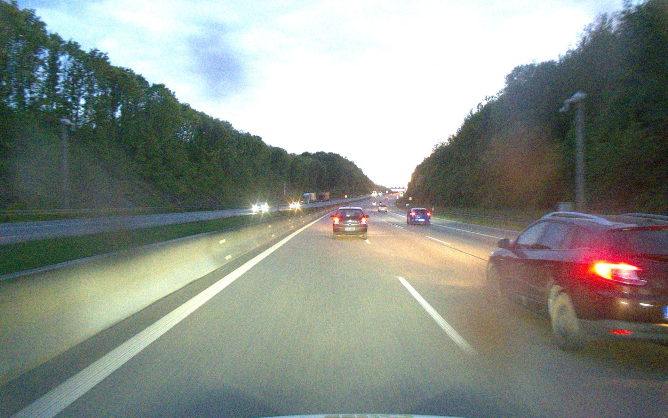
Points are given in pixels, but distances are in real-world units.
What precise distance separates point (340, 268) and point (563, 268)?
7.87 m

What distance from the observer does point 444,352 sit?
19.6ft

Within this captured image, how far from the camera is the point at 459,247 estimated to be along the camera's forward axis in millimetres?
21646

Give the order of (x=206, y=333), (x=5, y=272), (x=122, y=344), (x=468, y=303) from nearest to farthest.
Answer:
(x=5, y=272)
(x=122, y=344)
(x=206, y=333)
(x=468, y=303)

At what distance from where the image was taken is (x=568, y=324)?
6.33 meters

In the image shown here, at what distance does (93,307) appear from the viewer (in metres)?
6.65

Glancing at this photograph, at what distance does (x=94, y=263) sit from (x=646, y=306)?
599cm

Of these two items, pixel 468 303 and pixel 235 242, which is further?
pixel 235 242

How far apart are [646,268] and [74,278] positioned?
582 cm

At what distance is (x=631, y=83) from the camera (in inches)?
2066

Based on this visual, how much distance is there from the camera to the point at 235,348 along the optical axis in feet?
19.5

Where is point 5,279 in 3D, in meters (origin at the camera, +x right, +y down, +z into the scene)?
(-3.00, 0.63, 5.05)

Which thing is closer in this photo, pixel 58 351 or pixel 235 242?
pixel 58 351

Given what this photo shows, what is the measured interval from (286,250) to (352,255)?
100 inches

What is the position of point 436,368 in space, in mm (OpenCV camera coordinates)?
(933, 1486, 5384)

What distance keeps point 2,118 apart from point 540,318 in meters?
88.3

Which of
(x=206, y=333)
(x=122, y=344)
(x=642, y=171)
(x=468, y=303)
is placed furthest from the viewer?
(x=642, y=171)

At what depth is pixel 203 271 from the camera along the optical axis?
38.7 feet

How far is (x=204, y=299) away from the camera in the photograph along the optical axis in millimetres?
8942

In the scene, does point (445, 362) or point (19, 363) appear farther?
point (445, 362)

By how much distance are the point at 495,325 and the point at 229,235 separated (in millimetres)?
9753

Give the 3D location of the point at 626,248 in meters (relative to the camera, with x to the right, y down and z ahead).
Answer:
(2.70, 0.38, 5.28)

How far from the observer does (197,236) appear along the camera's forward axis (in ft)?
39.7
